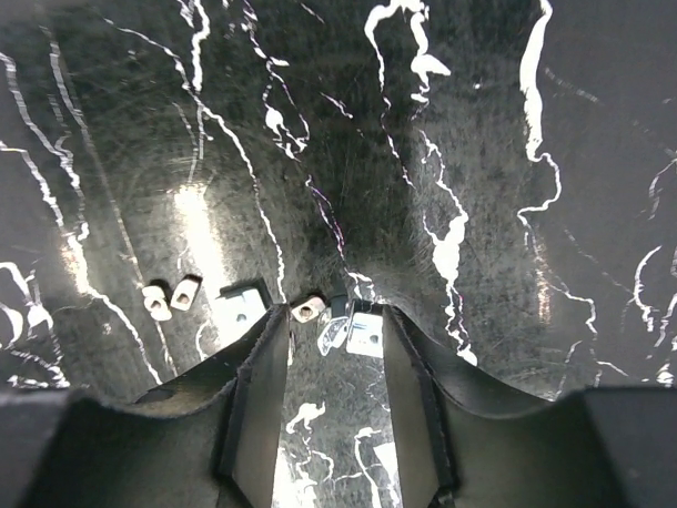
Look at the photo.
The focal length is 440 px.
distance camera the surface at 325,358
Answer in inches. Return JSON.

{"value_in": 7.6}

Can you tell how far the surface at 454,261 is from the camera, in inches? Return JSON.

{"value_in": 7.0}

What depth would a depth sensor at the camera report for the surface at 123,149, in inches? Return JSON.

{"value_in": 6.3}

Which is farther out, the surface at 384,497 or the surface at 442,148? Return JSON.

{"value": "surface at 384,497"}

